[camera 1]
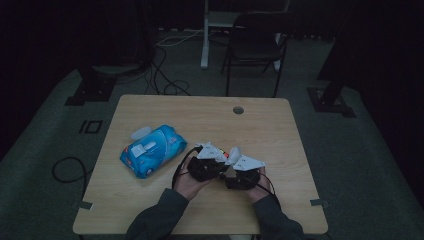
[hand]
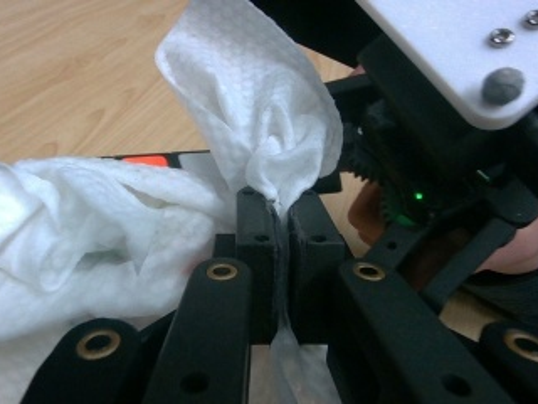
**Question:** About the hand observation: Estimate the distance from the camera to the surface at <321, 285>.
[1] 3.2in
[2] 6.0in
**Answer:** 1

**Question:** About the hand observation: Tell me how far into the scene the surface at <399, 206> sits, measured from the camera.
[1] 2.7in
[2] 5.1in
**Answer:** 2

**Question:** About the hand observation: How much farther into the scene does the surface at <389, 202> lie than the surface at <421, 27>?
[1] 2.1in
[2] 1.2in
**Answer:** 1

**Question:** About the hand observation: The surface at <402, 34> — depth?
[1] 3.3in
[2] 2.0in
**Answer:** 1

